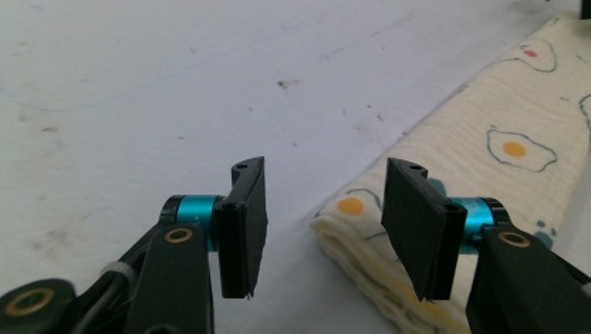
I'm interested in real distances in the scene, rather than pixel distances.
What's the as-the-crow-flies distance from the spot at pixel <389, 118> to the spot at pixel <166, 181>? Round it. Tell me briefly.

Just about 12 cm.

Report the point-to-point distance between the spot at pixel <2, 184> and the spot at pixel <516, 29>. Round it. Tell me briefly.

~36 cm

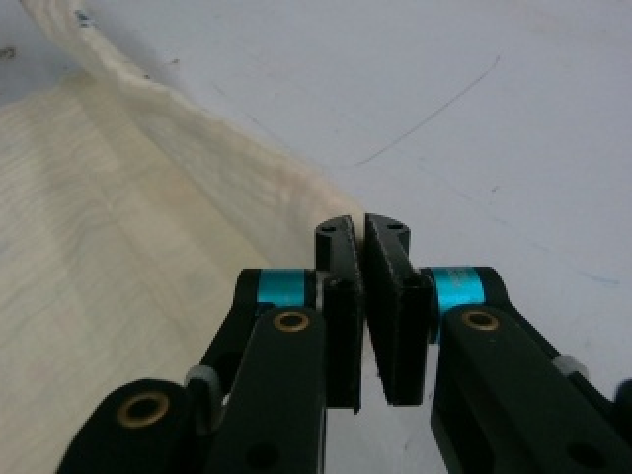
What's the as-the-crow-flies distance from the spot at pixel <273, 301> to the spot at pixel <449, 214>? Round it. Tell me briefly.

Just about 13 cm.

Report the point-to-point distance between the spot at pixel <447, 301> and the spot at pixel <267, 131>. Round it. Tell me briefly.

~18 cm

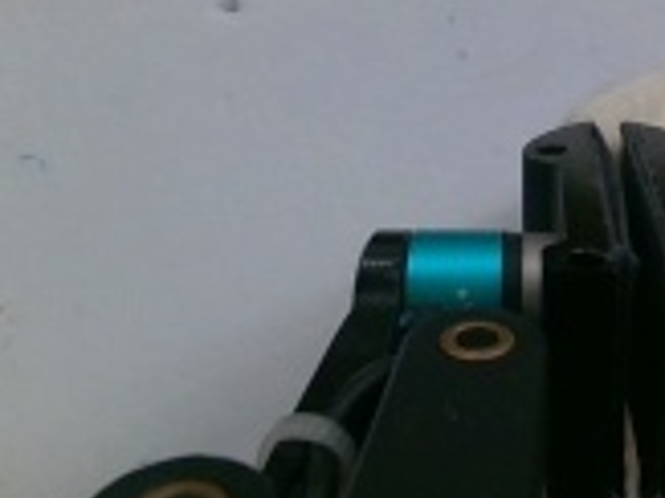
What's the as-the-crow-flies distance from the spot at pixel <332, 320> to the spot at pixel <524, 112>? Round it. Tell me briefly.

Just about 7 cm.

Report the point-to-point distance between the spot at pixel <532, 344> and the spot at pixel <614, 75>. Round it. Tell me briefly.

~15 cm

